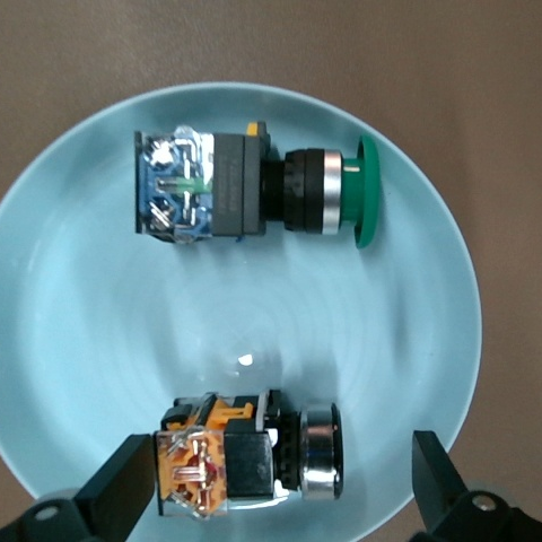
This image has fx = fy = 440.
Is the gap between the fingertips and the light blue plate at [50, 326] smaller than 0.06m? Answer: No.
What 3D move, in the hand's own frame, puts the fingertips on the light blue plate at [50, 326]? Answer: 9.2cm to the left / 4.2cm up / 0.8cm forward.
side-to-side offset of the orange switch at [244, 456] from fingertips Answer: 1.3cm to the left.
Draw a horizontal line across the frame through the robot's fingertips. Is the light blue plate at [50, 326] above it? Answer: Yes.
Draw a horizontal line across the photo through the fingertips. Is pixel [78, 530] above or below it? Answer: Below.
